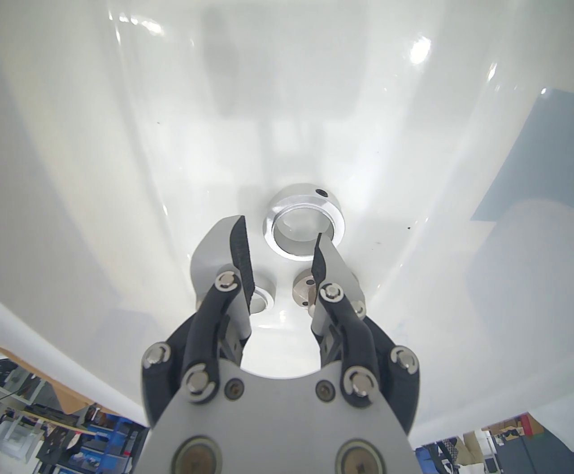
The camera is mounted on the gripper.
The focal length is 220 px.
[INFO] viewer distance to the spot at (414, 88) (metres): 0.09
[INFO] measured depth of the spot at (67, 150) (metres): 0.12
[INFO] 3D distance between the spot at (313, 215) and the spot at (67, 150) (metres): 0.16
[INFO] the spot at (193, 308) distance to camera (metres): 0.23
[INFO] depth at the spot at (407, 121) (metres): 0.10
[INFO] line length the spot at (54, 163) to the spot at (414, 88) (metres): 0.21
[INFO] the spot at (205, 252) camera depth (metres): 0.11
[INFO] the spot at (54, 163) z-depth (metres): 0.13
